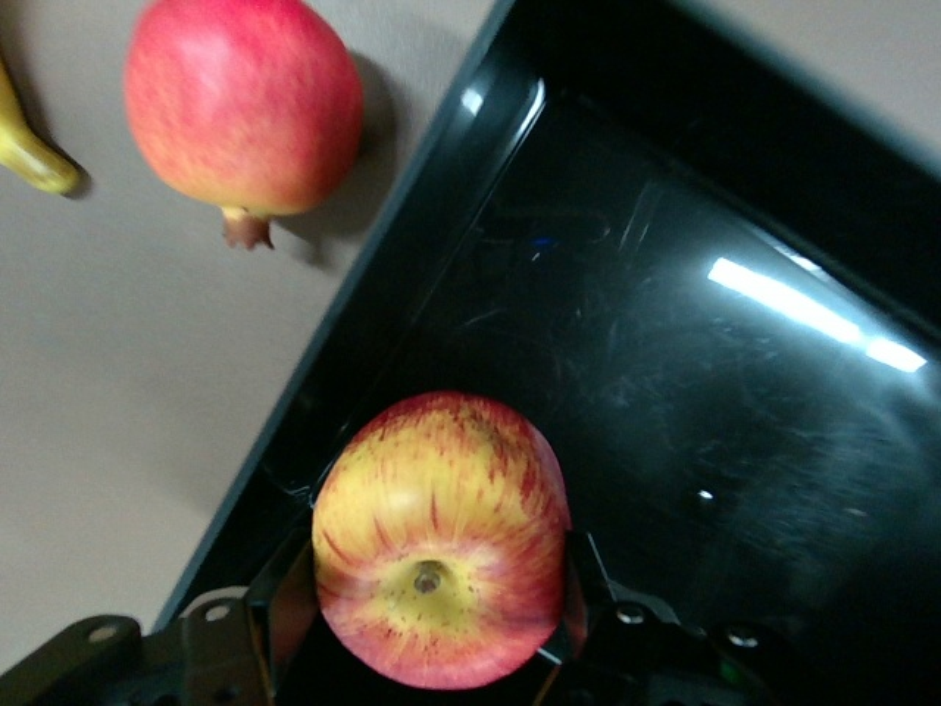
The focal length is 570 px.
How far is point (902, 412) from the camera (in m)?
0.228
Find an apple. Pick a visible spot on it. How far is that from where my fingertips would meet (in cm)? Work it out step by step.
Where the fingertips would meet: at (439, 574), depth ≈ 16.4 cm
Apple: at (440, 536), depth ≈ 12.9 cm
Forward = object depth - fingertip depth = 12.9 - 16.4 = -3.5 cm
Right of the fingertips ≈ 0.2 cm
Down from the fingertips ≈ -2.2 cm
Distance = √(forward² + right² + down²) = √((-3.5)² + 0.2² + (-2.2)²) = 4.1 cm
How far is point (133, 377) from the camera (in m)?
0.274
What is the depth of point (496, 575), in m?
0.132
